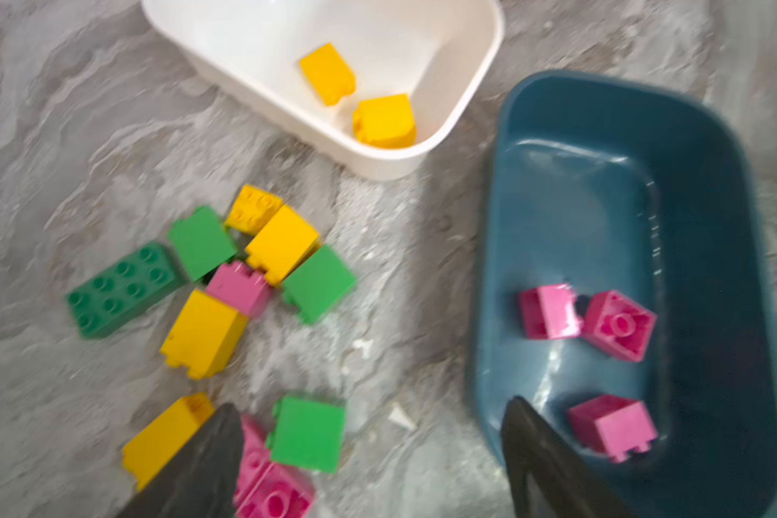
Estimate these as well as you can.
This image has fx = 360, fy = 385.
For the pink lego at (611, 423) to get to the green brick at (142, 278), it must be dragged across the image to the left.
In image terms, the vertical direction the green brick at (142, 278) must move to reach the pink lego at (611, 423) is down.
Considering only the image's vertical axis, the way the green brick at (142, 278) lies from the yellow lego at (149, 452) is up.
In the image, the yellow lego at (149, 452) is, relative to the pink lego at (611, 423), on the left.
